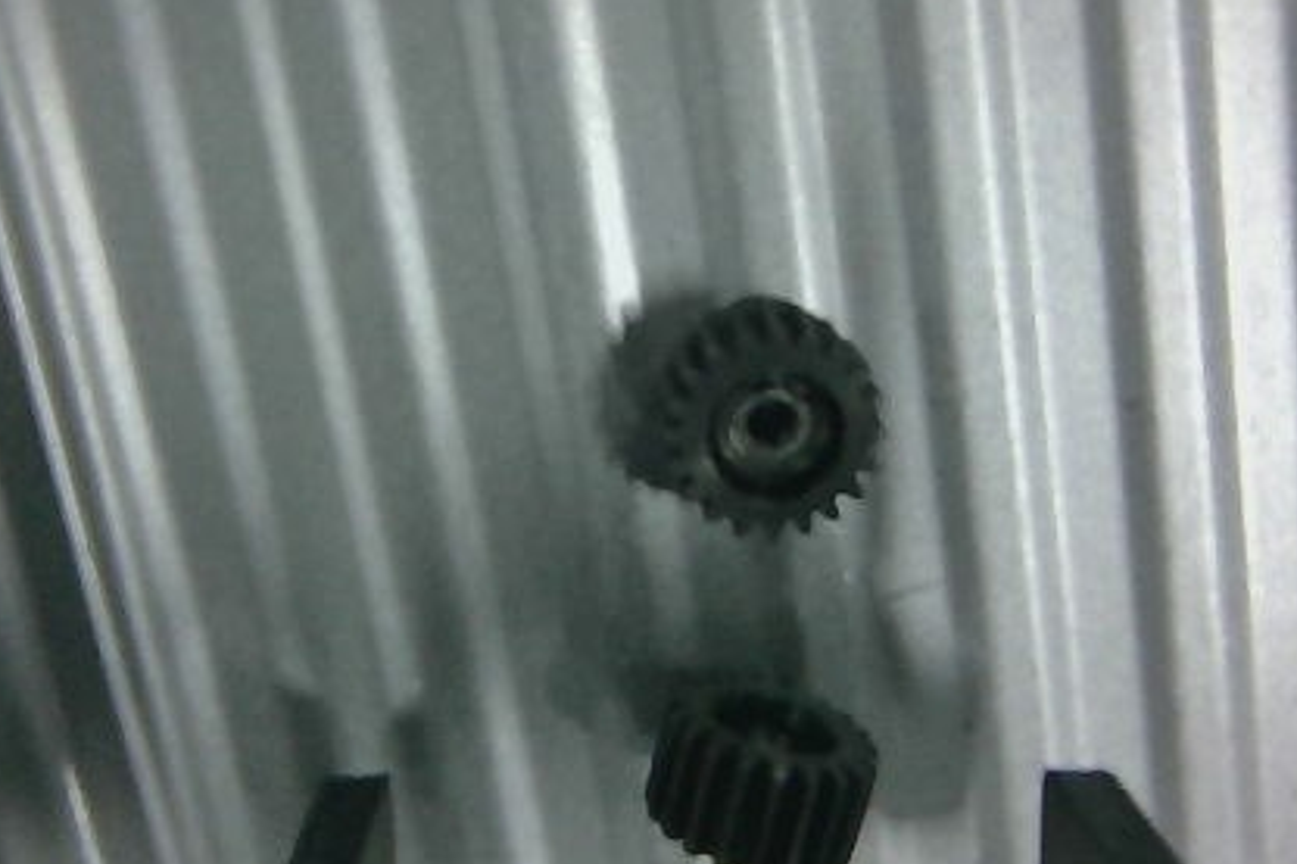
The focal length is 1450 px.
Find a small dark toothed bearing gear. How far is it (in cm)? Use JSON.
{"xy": [762, 775], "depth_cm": 14.2}
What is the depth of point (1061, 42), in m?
0.145
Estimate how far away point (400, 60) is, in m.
0.140
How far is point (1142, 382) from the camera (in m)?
0.153
